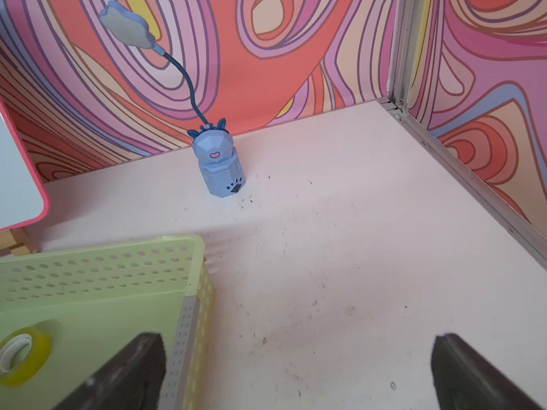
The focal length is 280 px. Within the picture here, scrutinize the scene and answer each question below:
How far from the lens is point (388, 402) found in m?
0.250

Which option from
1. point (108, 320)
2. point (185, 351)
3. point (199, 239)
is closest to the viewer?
point (185, 351)

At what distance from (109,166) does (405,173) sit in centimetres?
58.6

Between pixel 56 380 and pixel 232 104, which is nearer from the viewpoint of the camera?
pixel 56 380

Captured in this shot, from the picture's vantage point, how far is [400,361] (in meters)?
0.268

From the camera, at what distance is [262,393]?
27.4cm

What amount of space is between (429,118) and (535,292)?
0.371 metres

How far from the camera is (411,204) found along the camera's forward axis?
393 millimetres

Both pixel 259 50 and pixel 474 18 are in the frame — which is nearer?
pixel 474 18

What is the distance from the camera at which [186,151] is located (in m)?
0.571

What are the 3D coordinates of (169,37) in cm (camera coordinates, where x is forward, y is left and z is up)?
(49.7, 17.7, 27.3)

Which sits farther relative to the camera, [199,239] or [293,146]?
[293,146]

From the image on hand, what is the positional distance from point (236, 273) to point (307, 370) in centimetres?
13.7

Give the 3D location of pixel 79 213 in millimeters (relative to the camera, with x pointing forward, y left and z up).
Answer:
(490, 309, -12)

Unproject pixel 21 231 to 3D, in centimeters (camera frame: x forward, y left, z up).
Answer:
(44.2, 35.4, -3.4)

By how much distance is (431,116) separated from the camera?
0.533m

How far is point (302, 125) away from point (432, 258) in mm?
354

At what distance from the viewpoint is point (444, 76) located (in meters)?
0.474

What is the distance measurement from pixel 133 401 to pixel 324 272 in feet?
0.916

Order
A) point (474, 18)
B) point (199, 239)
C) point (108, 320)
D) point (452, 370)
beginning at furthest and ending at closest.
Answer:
point (474, 18)
point (108, 320)
point (199, 239)
point (452, 370)

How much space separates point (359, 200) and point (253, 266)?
18.0 centimetres

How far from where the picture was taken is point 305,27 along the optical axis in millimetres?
519

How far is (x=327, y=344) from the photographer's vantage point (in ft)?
0.954
